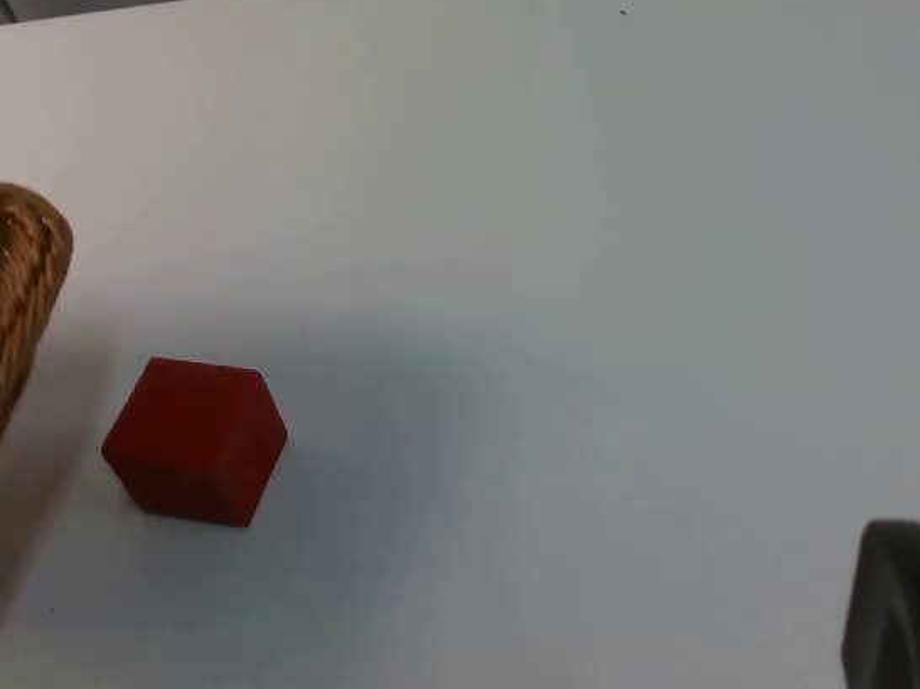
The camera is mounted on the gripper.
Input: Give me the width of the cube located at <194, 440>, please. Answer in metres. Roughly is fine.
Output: Around 0.07m
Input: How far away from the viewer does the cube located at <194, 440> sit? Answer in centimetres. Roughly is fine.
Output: Around 40cm
